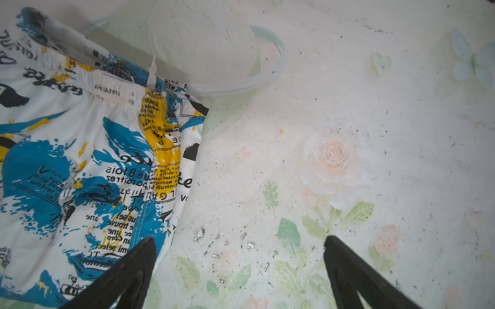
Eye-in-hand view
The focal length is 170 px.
How far forward, along the gripper's axis, is the printed garment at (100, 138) from the tips of the jaws?
A) 9.7cm
B) 6.1cm
C) 3.8cm
A
To get the tool pointing straight at the printed garment, which way do I go and by how much?
A) 13.6cm right, 1.9cm up
B) 13.6cm left, 1.9cm up
B
